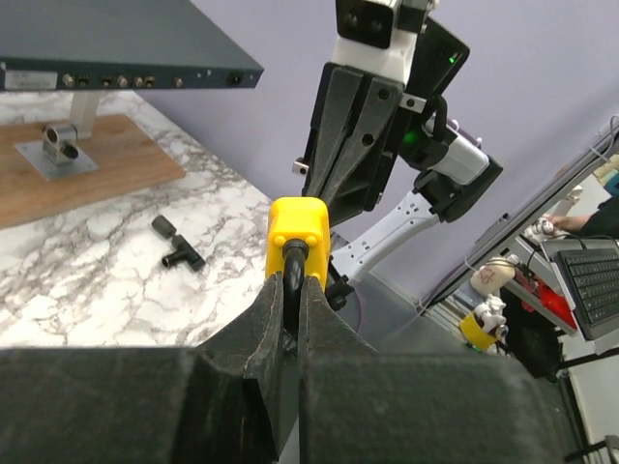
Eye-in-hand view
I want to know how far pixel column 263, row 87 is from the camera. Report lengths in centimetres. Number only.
90.5
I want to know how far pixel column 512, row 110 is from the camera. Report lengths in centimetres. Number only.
73.5
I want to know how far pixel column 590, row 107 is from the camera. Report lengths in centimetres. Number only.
68.7
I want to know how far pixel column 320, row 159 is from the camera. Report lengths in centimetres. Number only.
26.6
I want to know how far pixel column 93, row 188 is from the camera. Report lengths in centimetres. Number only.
70.0
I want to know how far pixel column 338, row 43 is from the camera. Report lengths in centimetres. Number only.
27.5
